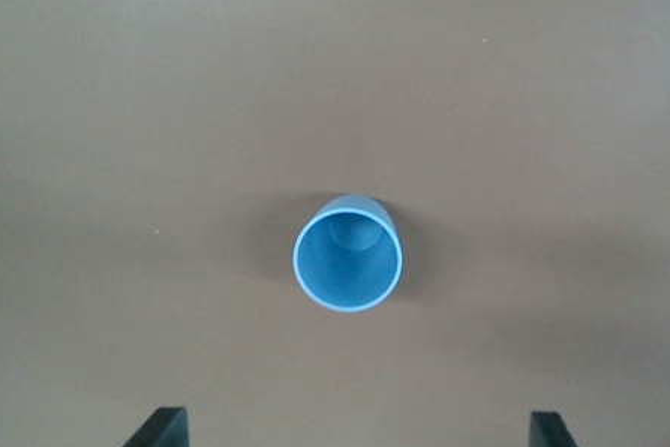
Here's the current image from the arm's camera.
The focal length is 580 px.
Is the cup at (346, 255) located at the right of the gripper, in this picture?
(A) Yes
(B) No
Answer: (B) No
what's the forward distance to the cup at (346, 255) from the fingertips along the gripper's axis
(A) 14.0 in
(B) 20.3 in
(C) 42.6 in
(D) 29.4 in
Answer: (A) 14.0 in
